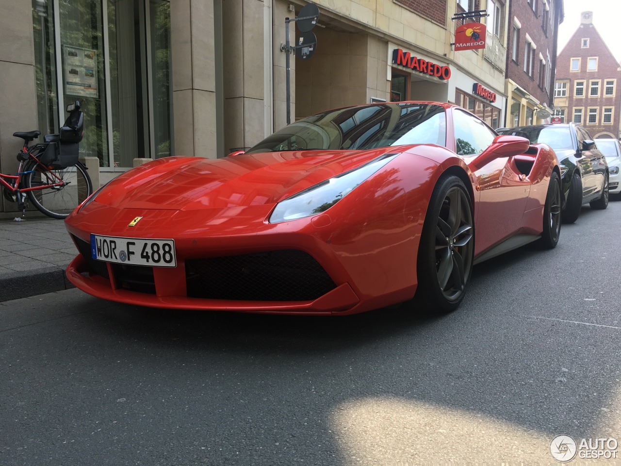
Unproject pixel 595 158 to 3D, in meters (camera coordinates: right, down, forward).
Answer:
(4.23, -1.10, 8.13)

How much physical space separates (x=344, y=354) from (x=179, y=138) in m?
6.28

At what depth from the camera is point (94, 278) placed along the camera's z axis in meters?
2.68

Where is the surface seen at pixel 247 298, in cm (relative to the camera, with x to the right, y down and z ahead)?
(-26, 27, 229)

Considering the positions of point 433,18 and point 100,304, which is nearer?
point 100,304

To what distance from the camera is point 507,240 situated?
3826 millimetres

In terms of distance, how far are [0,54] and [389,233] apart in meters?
5.36

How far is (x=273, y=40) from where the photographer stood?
30.5ft

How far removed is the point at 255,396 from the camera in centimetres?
191

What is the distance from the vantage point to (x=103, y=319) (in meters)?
2.80

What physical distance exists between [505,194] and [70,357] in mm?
2772

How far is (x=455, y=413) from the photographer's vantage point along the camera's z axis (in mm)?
1794

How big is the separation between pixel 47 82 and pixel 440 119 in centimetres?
590

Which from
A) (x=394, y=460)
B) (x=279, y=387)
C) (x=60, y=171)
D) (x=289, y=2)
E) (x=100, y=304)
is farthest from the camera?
(x=289, y=2)

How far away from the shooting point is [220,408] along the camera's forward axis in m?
1.82

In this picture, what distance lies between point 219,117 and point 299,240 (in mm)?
7131

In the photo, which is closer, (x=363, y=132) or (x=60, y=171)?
(x=363, y=132)

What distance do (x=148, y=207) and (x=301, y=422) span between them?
130 centimetres

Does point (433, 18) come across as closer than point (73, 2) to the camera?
No

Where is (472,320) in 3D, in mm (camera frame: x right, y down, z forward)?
(828, 446, 2807)

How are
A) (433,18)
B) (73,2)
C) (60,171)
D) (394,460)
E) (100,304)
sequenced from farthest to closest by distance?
1. (433,18)
2. (73,2)
3. (60,171)
4. (100,304)
5. (394,460)

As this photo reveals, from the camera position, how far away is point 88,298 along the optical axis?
3258 mm

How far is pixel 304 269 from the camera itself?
7.30 feet
